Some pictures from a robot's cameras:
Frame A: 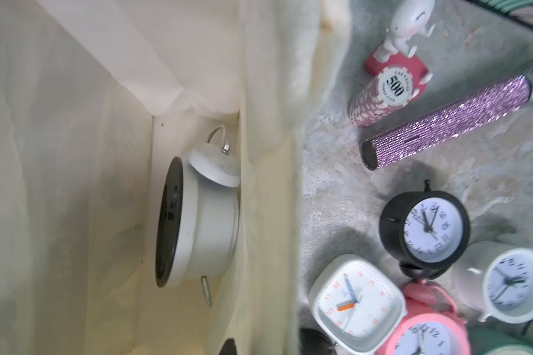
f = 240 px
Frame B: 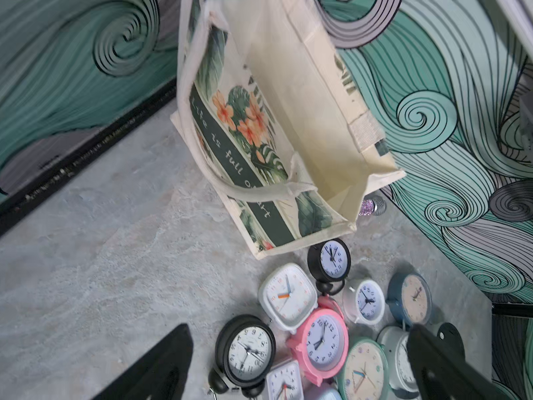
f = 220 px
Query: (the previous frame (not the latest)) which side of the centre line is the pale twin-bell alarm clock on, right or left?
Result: Right.
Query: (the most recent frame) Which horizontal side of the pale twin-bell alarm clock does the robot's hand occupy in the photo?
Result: Left.
